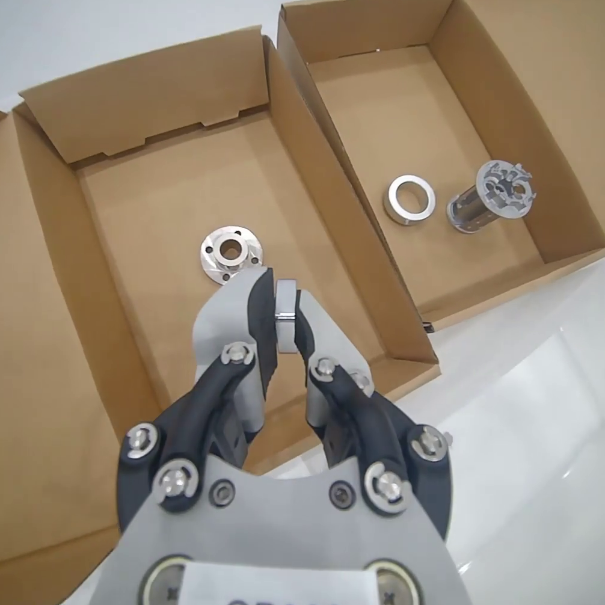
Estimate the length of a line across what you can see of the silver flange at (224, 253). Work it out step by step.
Actual size ≈ 5.7 cm
Opposite edges: (201, 266), (256, 237)
Apparent size = √((256 − 201)² + (266 − 237)²) = 62 px
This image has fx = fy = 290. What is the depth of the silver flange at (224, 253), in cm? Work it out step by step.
Depth = focal length × actual size ÷ apparent size = 290 × 5.7 ÷ 62 = 26.7 cm
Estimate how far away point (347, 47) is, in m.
0.312
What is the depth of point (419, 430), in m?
0.075
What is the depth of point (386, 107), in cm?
31.7
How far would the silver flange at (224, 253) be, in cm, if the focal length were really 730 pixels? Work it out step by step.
Depth = focal length × actual size ÷ apparent size = 730 × 5.7 ÷ 62 = 67.1 cm
